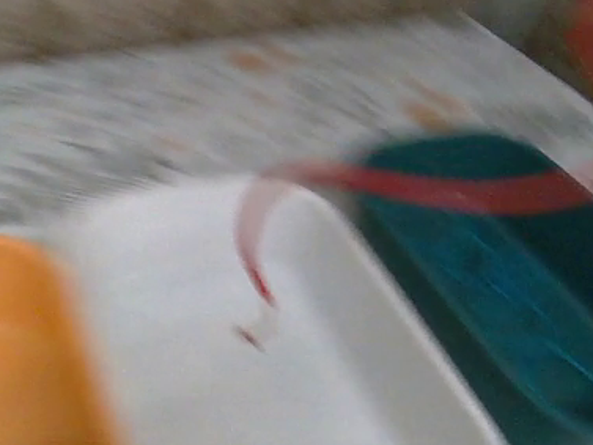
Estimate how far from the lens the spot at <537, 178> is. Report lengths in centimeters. 46.5cm
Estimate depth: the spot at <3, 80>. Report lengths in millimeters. 519mm
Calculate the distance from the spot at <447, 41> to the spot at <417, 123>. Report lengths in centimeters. 19.8cm
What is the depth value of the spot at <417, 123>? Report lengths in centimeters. 59.5cm
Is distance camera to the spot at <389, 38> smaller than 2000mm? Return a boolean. true
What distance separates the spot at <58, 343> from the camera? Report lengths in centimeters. 30.4cm
